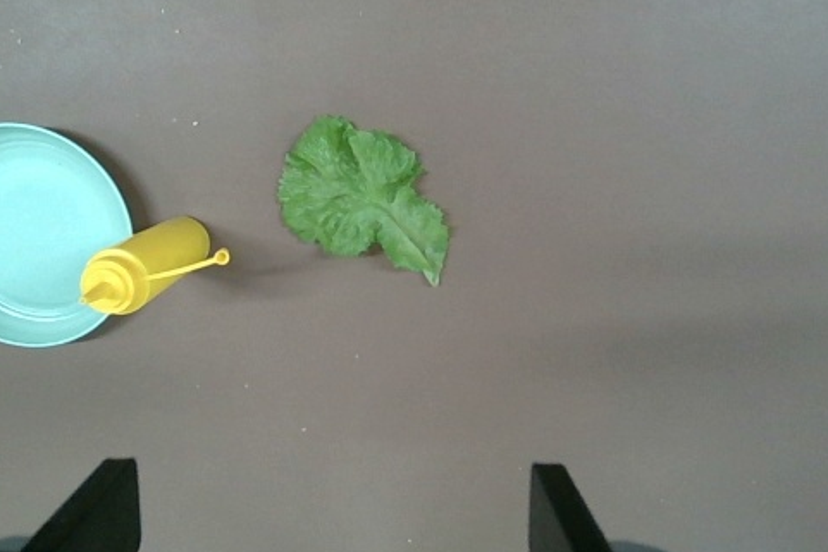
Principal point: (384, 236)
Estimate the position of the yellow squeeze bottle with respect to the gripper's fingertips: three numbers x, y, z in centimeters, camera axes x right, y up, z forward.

-16.0, 3.4, 27.6

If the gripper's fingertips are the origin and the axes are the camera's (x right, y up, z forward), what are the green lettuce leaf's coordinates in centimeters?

-2.0, 9.5, 40.1

